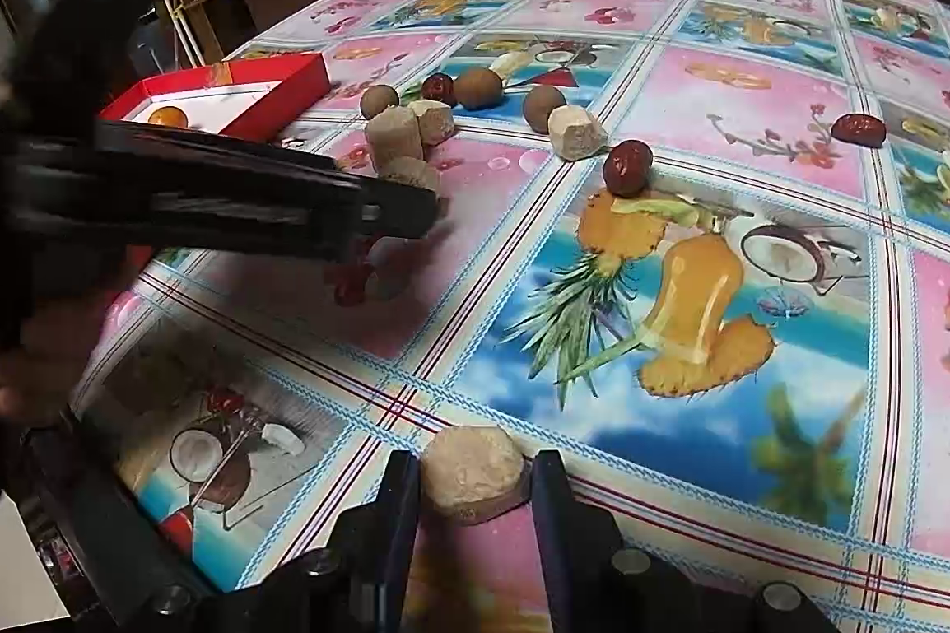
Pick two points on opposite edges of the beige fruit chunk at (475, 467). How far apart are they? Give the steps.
Physical size ≈ 2.4 cm
Opposite edges: (475, 425), (475, 524)
Apparent size = 524 - 425 = 99 px
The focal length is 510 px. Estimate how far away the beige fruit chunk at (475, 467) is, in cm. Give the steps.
Distance from the camera = focal length · physical size / apparent size = 510 · 2.4 / 99 = 12.4 cm
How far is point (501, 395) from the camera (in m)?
0.142
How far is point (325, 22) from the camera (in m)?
0.465
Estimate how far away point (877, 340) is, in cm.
12.6
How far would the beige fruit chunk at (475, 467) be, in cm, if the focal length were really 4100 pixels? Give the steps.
Distance from the camera = focal length · physical size / apparent size = 4100 · 2.4 / 99 = 99.4 cm
